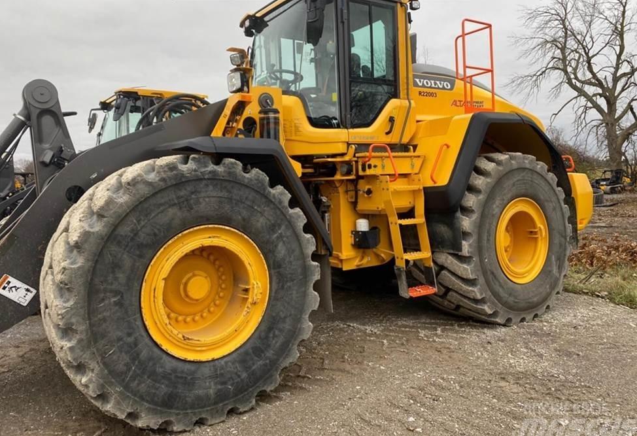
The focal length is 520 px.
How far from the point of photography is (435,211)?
4.37 meters

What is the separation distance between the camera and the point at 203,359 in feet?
9.39

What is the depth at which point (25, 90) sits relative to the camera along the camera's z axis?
3.42 m

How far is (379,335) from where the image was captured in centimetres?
433

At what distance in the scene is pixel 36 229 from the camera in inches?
115

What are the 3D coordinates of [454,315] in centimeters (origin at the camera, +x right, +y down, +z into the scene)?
(124, 89, 480)

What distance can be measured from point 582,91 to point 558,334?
25.6m

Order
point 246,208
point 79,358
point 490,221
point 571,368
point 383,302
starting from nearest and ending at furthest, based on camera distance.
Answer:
point 79,358, point 246,208, point 571,368, point 490,221, point 383,302

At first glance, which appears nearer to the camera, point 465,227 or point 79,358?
point 79,358

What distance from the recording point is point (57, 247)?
2.58 meters

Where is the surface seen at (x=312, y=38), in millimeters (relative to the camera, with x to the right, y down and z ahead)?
(-48, -1395, 4085)

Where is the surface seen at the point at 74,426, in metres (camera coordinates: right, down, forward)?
(-1.32, 1.13, 2.82)

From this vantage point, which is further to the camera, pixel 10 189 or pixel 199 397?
pixel 10 189

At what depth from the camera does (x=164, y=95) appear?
9.12m

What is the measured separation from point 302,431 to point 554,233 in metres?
3.38

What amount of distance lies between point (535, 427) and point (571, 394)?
1.77 ft

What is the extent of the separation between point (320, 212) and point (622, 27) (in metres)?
27.3

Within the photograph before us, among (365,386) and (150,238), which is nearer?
(150,238)

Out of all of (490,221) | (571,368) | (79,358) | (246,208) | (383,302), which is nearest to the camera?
(79,358)

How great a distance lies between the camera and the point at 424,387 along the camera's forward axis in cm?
328

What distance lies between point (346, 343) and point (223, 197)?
5.80 ft

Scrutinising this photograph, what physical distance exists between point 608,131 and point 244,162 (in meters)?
27.2

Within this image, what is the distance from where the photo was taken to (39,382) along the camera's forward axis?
11.2 ft
